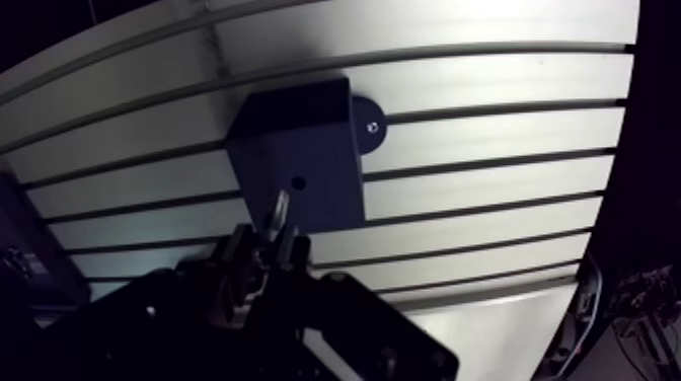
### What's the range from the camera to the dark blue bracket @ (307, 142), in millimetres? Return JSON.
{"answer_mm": 219}

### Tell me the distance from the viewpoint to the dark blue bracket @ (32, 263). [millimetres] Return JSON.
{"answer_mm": 393}

